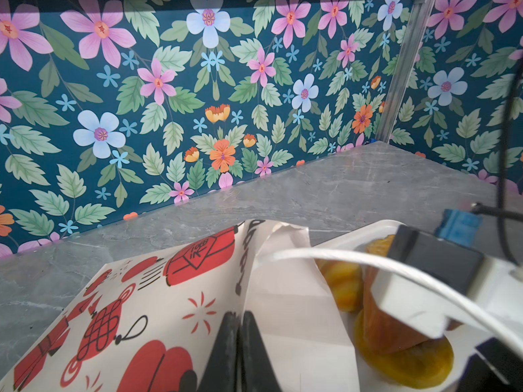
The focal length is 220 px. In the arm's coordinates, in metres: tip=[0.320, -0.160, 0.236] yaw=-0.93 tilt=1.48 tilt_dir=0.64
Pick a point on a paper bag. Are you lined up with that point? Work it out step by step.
Paper bag: pixel (130, 338)
Where the gripper would land if it went straight down: below the image
Offset right in the image ≈ -0.062 m
Offset up in the image ≈ 0.015 m
Image right, in the arm's axes = (cos(yaw), sin(yaw)) = (cos(-0.93), sin(-0.93)) = (0.598, -0.802)
Image up, in the arm's axes = (-sin(yaw), cos(yaw)) = (0.802, 0.598)
Move = offset right × image right + offset up × image up = -0.062 × (0.598, -0.802) + 0.015 × (0.802, 0.598) = (-0.025, 0.059) m
New position = tip + move = (0.320, -0.160) + (-0.025, 0.059) = (0.295, -0.101) m
Distance to move = √((-0.025)² + 0.059²) = 0.064 m
Lined up (within 0.02 m)? 0.064 ≥ 0.02, so no
